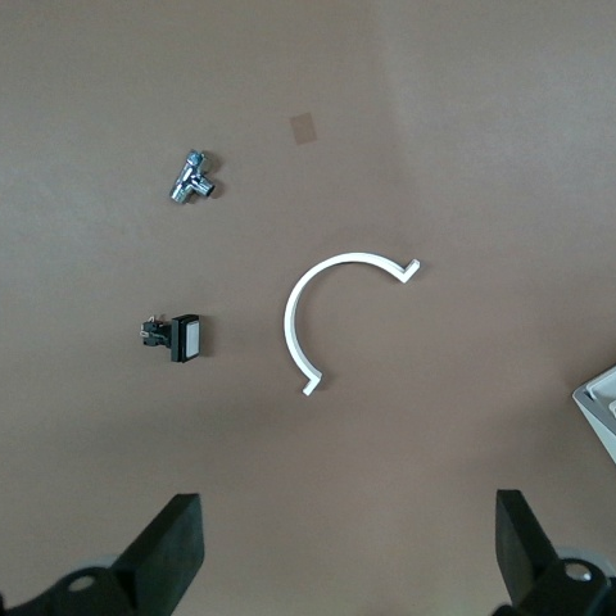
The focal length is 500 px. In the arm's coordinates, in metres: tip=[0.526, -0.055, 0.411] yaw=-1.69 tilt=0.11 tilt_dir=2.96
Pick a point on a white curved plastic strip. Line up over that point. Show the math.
White curved plastic strip: at (402, 275)
Going straight down, the gripper lands at: (376, 294)
Offset right in the image ≈ 0.029 m
Offset up in the image ≈ 0.024 m
Image right, in the arm's axes = (cos(yaw), sin(yaw)) = (cos(-1.69), sin(-1.69)) = (-0.119, -0.993)
Image up, in the arm's axes = (-sin(yaw), cos(yaw)) = (0.993, -0.119)
Move = offset right × image right + offset up × image up = 0.029 × (-0.119, -0.993) + 0.024 × (0.993, -0.119) = (0.020, -0.032) m
Target = tip + move = (0.526, -0.055) + (0.020, -0.032) = (0.546, -0.087) m
Distance to move = √(0.020² + (-0.032)²) = 0.038 m
Lined up already (within 0.02 m)? 0.038 ≥ 0.02, so no
